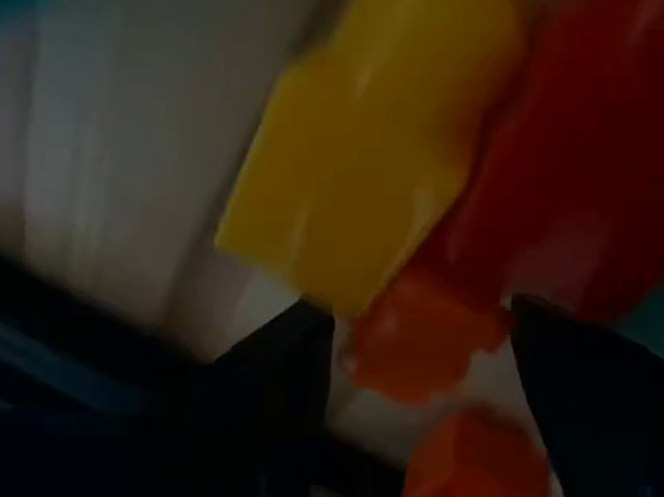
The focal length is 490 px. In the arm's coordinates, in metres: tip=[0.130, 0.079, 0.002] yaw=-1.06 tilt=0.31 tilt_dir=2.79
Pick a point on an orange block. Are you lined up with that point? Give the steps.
Orange block: at (418, 355)
Spot straight below the gripper: (430, 315)
Offset right in the image ≈ 0.000 m
Offset up in the image ≈ 0.004 m
Image right, in the arm's axes = (cos(yaw), sin(yaw)) = (cos(-1.06), sin(-1.06)) = (0.489, -0.872)
Image up, in the arm's axes = (-sin(yaw), cos(yaw)) = (0.872, 0.489)
Move = offset right * image right + offset up * image up = 0.000 * (0.489, -0.872) + 0.004 * (0.872, 0.489) = (0.003, 0.002) m
Goal = tip + move = (0.130, 0.079) + (0.003, 0.002) = (0.133, 0.081) m
Length of the move = sqrt(0.003^2 + 0.002^2) = 0.004 m
Lined up (within 0.02 m)? 0.004 < 0.02, so yes
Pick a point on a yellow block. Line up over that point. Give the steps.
Yellow block: at (368, 135)
Spot straight below the gripper: (430, 315)
Offset right in the image ≈ -0.009 m
Offset up in the image ≈ 0.047 m
Image right, in the arm's axes = (cos(yaw), sin(yaw)) = (cos(-1.06), sin(-1.06)) = (0.489, -0.872)
Image up, in the arm's axes = (-sin(yaw), cos(yaw)) = (0.872, 0.489)
Move = offset right * image right + offset up * image up = -0.009 * (0.489, -0.872) + 0.047 * (0.872, 0.489) = (0.037, 0.031) m
Goal = tip + move = (0.130, 0.079) + (0.037, 0.031) = (0.167, 0.110) m
Length of the move = sqrt(0.037^2 + 0.031^2) = 0.048 m
Lined up before moving (within 0.02 m)? 0.048 >= 0.02, so no
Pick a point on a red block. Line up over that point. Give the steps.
Red block: at (622, 152)
Spot straight below the gripper: (430, 315)
Offset right in the image ≈ 0.026 m
Offset up in the image ≈ 0.048 m
Image right, in the arm's axes = (cos(yaw), sin(yaw)) = (cos(-1.06), sin(-1.06)) = (0.489, -0.872)
Image up, in the arm's axes = (-sin(yaw), cos(yaw)) = (0.872, 0.489)
Move = offset right * image right + offset up * image up = 0.026 * (0.489, -0.872) + 0.048 * (0.872, 0.489) = (0.055, 0.001) m
Goal = tip + move = (0.130, 0.079) + (0.055, 0.001) = (0.185, 0.080) m
Length of the move = sqrt(0.055^2 + 0.001^2) = 0.055 m
Lined up before moving (within 0.02 m)? 0.055 >= 0.02, so no
